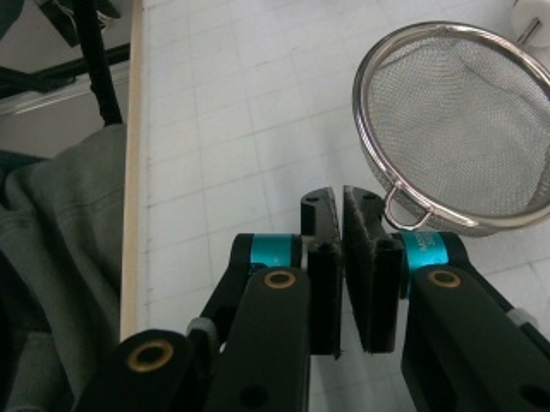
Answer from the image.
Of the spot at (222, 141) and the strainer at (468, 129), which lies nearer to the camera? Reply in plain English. The nearer one is the strainer at (468, 129).
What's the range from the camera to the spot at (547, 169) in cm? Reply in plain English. 10.2cm or so.
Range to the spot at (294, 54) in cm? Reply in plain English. Approximately 17.2cm.
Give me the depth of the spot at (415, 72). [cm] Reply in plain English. 10.8cm or so.
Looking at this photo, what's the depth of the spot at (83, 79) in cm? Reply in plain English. 132.3cm or so.
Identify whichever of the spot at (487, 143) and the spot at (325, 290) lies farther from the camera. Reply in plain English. The spot at (487, 143) is the farther one.
